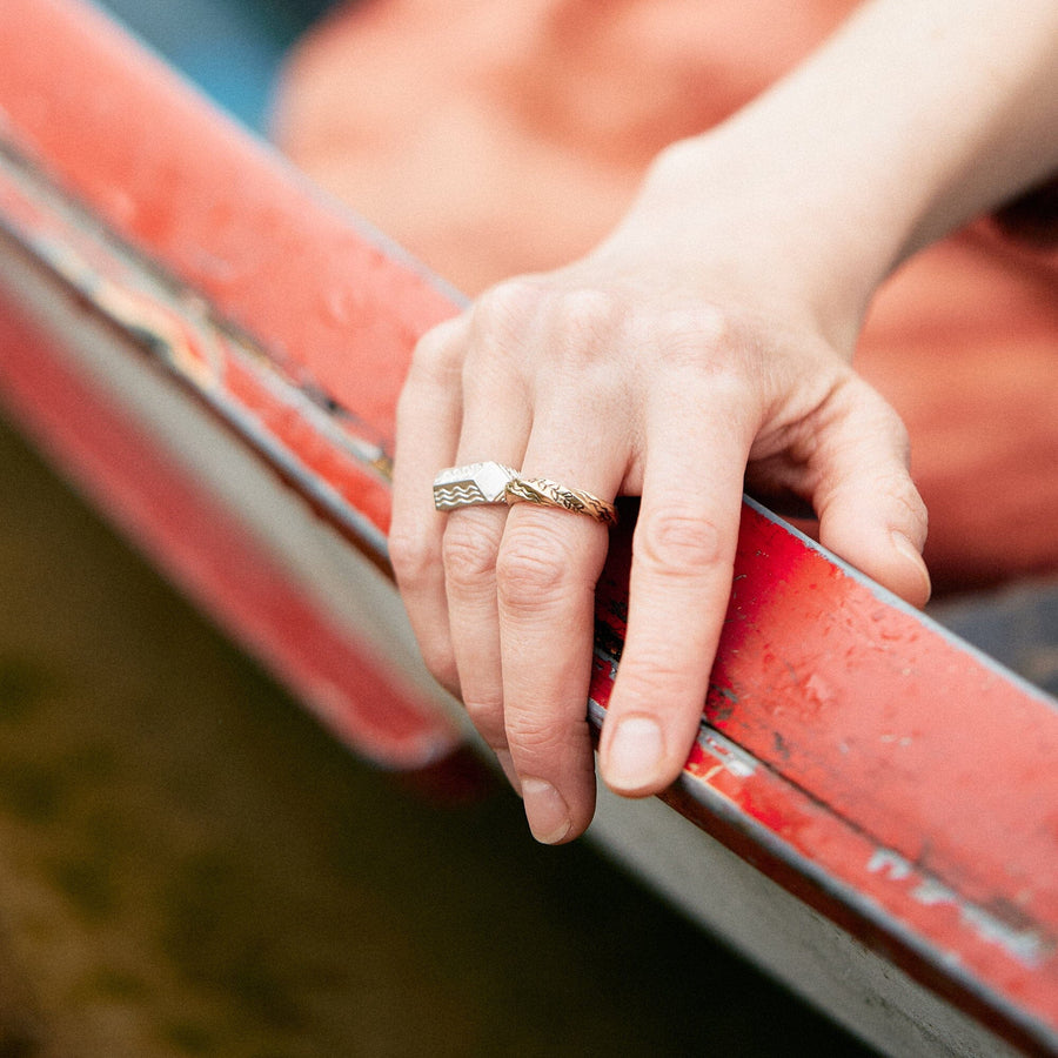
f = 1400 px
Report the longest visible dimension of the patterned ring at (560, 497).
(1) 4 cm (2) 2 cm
2
